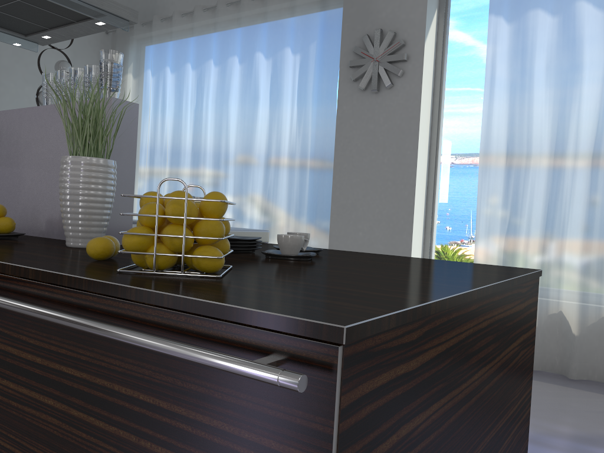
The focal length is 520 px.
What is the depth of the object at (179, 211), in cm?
97.4
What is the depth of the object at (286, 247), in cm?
149.8
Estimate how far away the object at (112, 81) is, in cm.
165.9
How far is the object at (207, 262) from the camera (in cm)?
97.2
